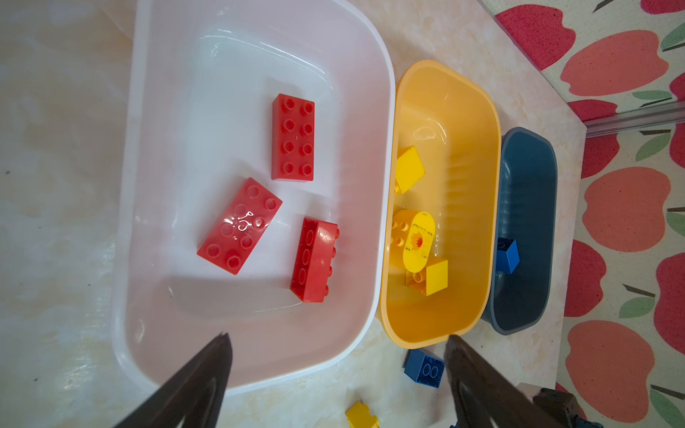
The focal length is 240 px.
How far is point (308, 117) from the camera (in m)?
0.206
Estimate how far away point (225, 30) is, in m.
0.184
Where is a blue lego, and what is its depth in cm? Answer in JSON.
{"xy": [424, 367], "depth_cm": 29.8}
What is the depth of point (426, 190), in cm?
30.9
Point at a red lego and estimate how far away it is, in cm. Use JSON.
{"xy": [239, 229], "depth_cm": 17.9}
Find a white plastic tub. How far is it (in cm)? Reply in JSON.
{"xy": [219, 54], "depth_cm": 18.7}
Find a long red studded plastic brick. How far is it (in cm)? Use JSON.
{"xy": [312, 271], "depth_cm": 19.9}
